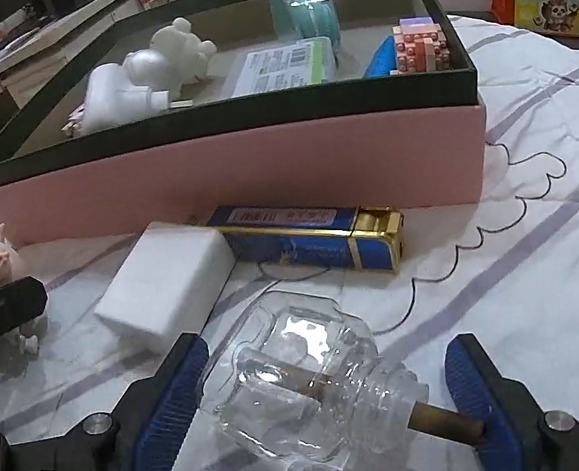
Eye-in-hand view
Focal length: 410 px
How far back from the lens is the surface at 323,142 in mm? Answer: 149 millimetres
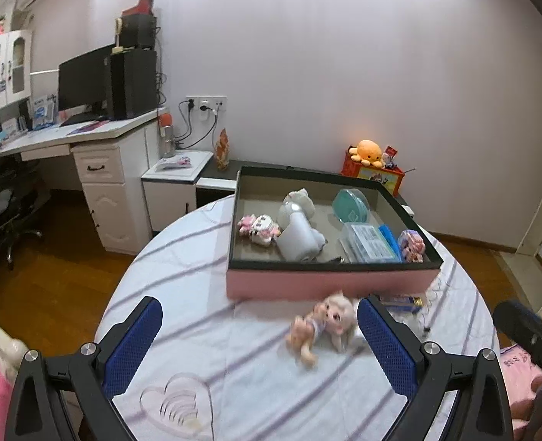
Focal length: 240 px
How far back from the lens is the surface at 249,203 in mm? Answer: 416 millimetres
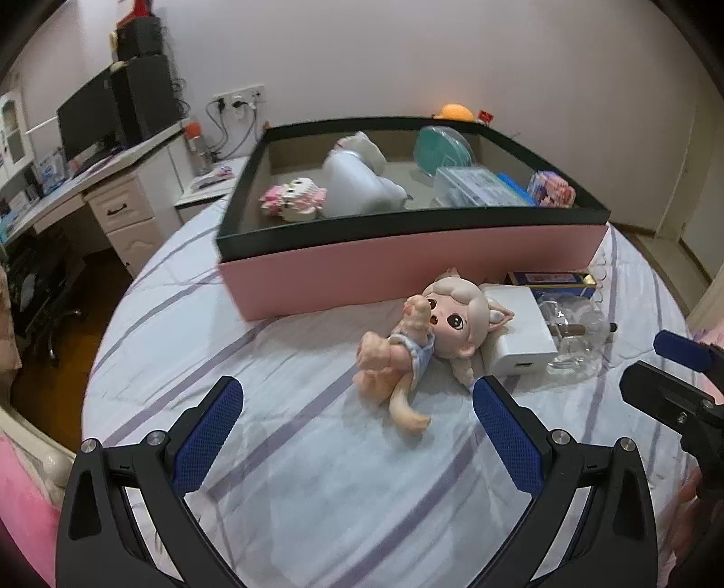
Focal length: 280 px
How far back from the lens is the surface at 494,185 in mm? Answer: 204 millimetres
